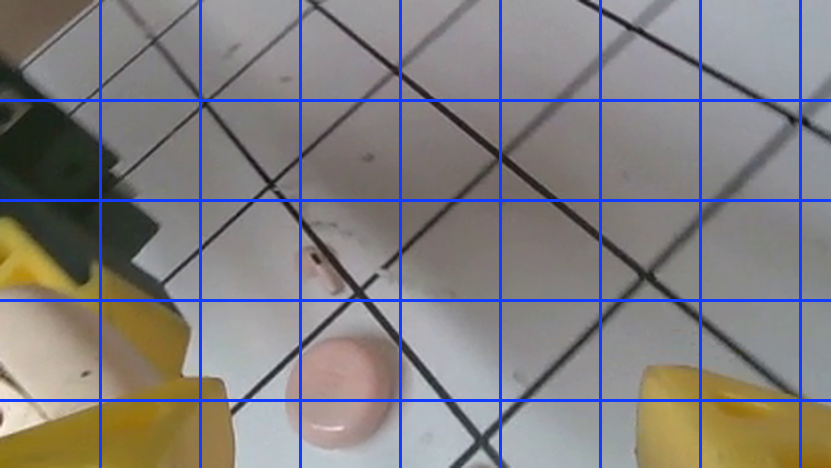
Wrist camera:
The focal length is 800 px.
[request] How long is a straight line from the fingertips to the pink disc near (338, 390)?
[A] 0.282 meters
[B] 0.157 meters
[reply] A
